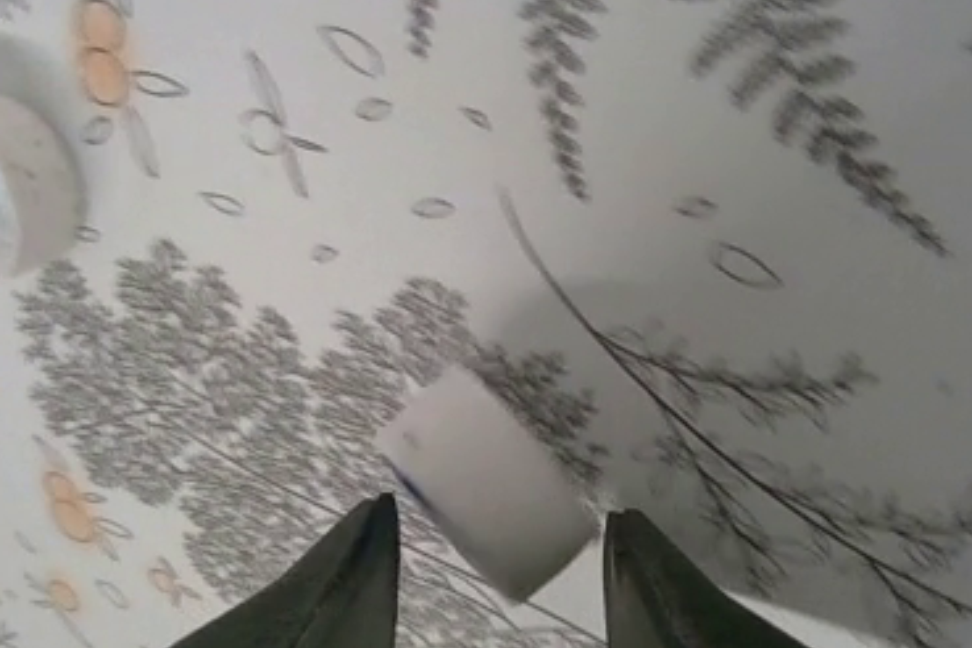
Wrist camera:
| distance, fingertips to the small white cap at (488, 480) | 0.5 in |
